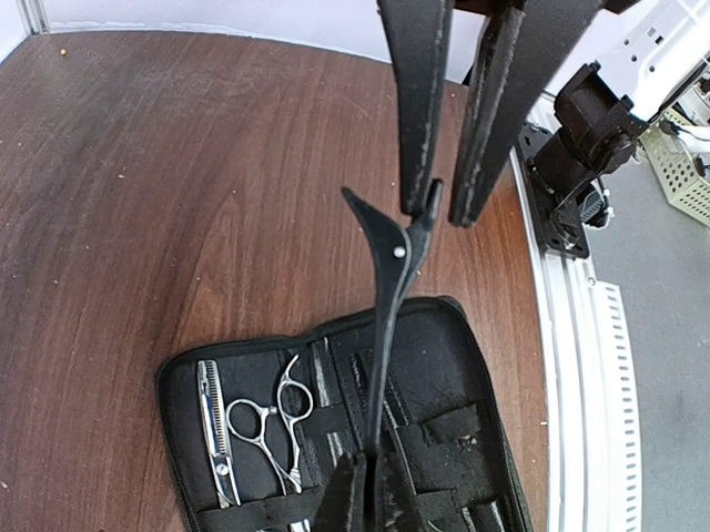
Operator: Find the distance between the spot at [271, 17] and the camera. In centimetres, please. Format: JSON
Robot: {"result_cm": 40.2}
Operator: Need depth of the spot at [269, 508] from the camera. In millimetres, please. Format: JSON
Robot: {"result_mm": 189}
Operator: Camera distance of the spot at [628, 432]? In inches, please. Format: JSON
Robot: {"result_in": 11.1}
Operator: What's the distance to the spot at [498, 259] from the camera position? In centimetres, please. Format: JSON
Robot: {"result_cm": 32.7}
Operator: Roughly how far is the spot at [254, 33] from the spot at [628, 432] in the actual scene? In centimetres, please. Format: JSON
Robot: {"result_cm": 64.9}
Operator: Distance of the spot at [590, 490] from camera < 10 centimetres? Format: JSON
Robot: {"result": false}
